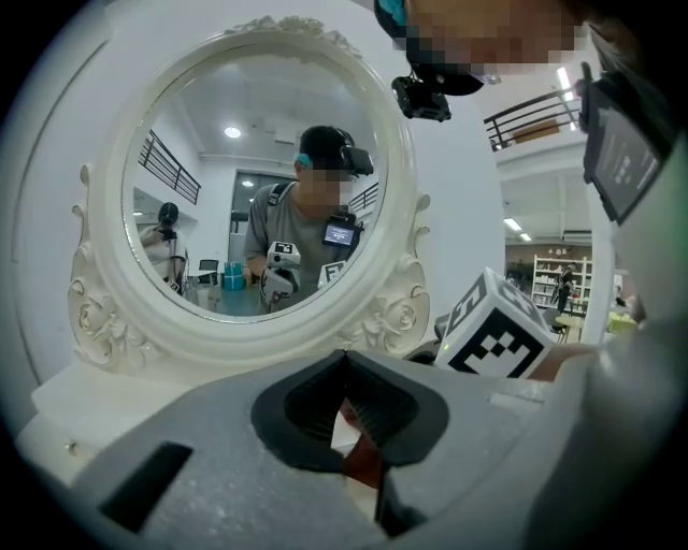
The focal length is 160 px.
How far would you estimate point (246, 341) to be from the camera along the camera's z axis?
0.564 feet

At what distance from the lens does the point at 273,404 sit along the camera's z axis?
0.152 ft

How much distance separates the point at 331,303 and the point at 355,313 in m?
0.038

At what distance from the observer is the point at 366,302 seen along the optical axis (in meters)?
0.226

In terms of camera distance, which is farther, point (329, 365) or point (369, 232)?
point (369, 232)

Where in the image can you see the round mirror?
[258, 183]

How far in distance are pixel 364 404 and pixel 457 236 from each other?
46.2 cm

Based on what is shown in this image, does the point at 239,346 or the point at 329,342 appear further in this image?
the point at 329,342

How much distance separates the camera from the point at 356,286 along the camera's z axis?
0.714ft

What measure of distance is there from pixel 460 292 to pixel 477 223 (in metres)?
0.247

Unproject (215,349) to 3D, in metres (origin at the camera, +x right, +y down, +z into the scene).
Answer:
(-0.157, 0.096, 0.157)

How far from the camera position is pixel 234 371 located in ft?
0.560

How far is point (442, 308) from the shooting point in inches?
14.93

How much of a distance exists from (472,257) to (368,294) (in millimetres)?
429

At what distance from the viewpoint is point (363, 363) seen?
0.082 metres

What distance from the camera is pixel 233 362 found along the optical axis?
6.60 inches

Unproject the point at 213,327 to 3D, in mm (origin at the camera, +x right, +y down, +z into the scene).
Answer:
(-158, 67, 159)

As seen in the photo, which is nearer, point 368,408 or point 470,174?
point 368,408
